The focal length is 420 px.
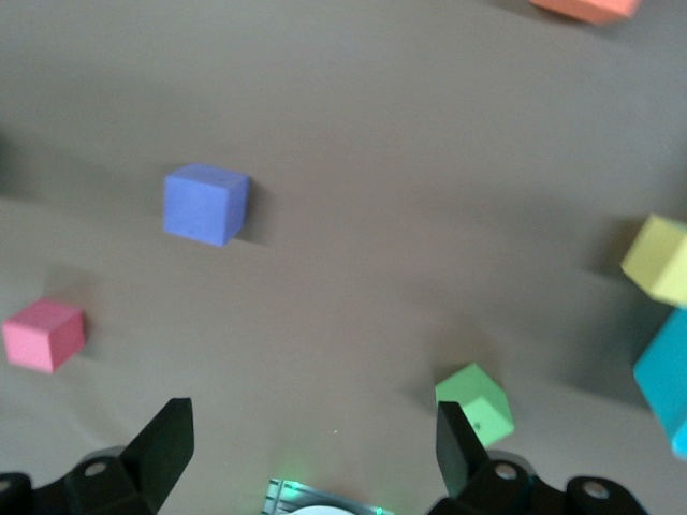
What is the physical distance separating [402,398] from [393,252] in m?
0.204

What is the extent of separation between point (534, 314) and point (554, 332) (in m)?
0.033

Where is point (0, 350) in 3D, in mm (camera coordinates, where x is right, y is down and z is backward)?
(-504, 133, -600)

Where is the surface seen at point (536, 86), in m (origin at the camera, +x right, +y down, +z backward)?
(0.171, -0.156, -0.372)

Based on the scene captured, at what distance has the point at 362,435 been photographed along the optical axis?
22.43 inches

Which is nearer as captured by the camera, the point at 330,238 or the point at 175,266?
the point at 330,238

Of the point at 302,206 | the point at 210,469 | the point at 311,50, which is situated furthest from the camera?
the point at 210,469

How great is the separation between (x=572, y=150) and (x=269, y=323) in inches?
14.97

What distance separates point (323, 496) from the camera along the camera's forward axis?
0.631 metres

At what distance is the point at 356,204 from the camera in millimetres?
439

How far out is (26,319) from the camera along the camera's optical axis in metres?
0.513

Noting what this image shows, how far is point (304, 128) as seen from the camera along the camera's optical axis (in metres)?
0.415

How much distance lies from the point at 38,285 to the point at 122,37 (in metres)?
0.347

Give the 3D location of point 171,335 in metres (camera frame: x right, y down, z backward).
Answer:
(-0.231, 0.101, -0.547)

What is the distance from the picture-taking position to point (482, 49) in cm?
36.6

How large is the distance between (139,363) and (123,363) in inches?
0.94

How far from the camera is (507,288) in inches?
17.85

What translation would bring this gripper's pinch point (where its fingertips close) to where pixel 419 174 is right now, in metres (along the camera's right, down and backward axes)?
(0.084, -0.145, -0.253)

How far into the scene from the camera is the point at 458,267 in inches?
17.78

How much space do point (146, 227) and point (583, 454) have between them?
614 mm

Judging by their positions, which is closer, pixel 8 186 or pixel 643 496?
pixel 8 186

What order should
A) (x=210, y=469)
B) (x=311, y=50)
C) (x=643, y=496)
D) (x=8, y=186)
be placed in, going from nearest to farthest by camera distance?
(x=311, y=50)
(x=8, y=186)
(x=643, y=496)
(x=210, y=469)

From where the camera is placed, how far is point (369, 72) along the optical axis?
386 millimetres

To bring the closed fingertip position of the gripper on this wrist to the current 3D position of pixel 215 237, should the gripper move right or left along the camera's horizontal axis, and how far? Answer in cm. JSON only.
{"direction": "left", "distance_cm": 11.9}

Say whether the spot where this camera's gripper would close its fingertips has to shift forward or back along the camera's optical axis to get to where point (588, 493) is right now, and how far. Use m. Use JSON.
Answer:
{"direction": "back", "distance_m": 0.070}

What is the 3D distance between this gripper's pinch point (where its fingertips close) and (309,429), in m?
0.455
